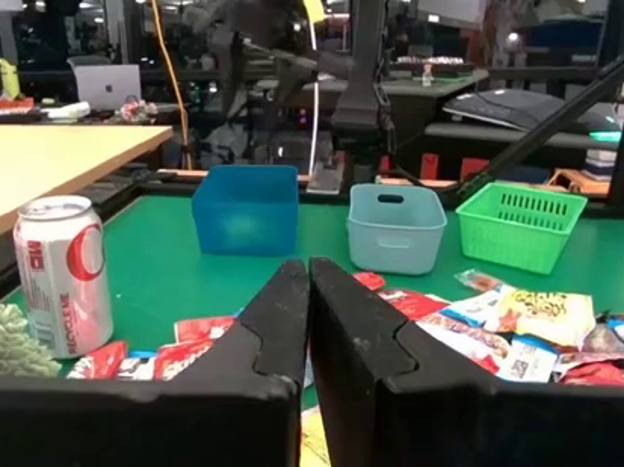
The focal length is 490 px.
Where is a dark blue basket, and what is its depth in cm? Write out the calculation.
Location: (230, 235)
Edges: (192, 210), (296, 210)
Apparent size = 296 - 192 = 104 px
Physical size ≈ 12.0 cm
Depth = focal length · physical size / apparent size = 490 · 12.0 / 104 = 56.5 cm
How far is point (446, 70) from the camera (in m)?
1.171
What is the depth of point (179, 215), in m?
0.718
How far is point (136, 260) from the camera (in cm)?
57.2
